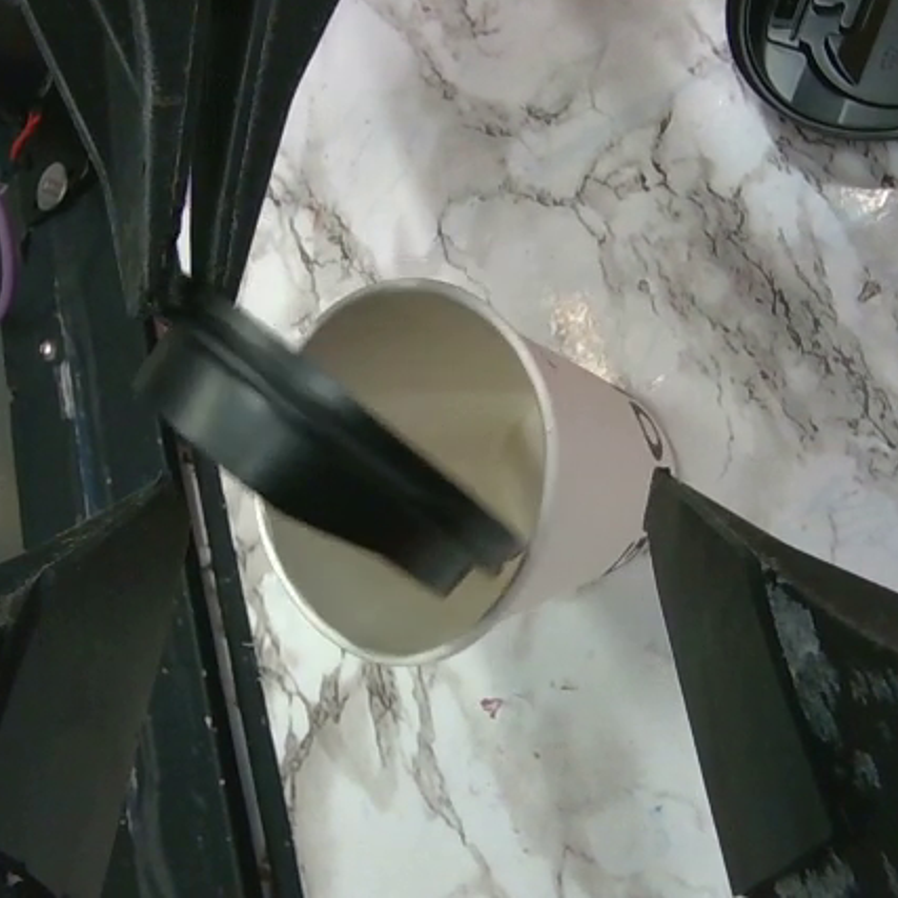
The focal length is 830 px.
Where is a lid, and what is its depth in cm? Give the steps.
Position in the image: (257, 409)
Edge pixels: (164, 337), (470, 570)
Apparent span = sqrt((470 - 164)^2 + (570 - 337)^2) = 385 px
Real span: about 6.5 cm
Depth = focal length * real span / apparent span = 830 * 6.5 / 385 = 14.0 cm
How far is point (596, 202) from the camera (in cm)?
29.7
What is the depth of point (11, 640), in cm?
9.0
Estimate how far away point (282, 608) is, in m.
0.352
